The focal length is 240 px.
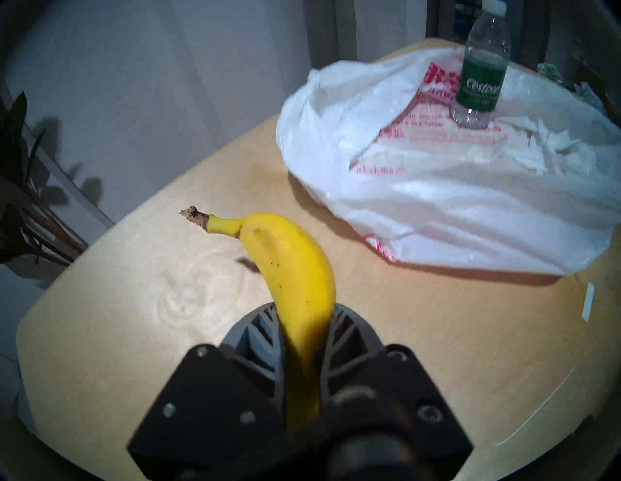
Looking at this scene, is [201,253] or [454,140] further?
[454,140]

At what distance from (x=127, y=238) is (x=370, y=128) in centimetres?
35.0

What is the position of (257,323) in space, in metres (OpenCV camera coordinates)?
(-0.022, 0.039, 0.106)

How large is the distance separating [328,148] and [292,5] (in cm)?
184.2

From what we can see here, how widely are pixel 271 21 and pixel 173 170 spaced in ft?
3.711

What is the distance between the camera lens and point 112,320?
0.221 m

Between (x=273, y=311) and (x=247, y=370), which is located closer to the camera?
(x=247, y=370)

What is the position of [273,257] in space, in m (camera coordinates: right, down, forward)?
(-0.017, 0.010, 0.124)

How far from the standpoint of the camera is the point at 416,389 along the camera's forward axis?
6.3 cm

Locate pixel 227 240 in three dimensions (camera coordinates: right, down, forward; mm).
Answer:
(-86, 2, 258)

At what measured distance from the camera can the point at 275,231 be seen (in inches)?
5.13

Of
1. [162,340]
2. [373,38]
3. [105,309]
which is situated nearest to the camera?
[162,340]

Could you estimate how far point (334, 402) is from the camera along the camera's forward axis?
0.060m

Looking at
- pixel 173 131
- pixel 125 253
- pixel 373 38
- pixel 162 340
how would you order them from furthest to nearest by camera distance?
pixel 373 38
pixel 173 131
pixel 125 253
pixel 162 340

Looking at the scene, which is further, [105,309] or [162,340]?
[105,309]

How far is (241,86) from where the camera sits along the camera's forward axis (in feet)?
4.065

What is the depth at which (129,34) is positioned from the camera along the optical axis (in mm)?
813

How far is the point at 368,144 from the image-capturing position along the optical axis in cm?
29.4

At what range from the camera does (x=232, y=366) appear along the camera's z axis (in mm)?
72

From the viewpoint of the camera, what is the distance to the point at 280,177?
303 mm

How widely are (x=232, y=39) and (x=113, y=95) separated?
2.136 ft

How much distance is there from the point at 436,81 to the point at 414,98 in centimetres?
4.3

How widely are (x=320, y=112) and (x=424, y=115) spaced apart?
0.180m
